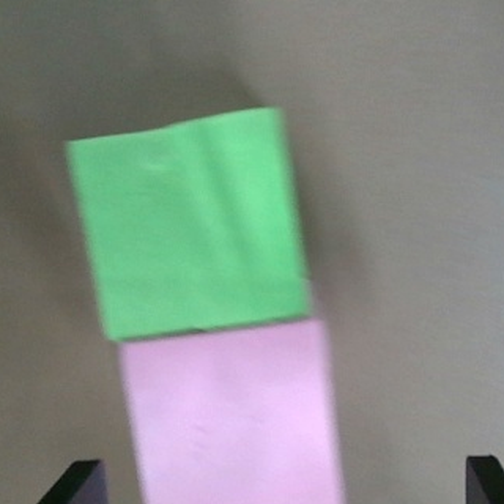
**Question:** What is the two-direction offset between the gripper axis and the pink block at [232, 413] in cm? Tell me briefly.
**Answer:** Translate 1.8 centimetres to the left and 0.6 centimetres up.

**Question:** What is the two-direction offset between the gripper axis and the green block at [186, 202] in cm? Tell me briefly.
**Answer:** Translate 2.9 centimetres to the left and 7.0 centimetres up.

**Question:** For this image, determine the depth of the pink block at [232, 413]. In cm, please. Tell me briefly.
**Answer:** It's 18.4 centimetres away.

**Question:** Quick check: fingertips to the green block at [186, 202], along the approach axis, how far in cm? Tell me briefly.
**Answer:** 1.6 centimetres more.

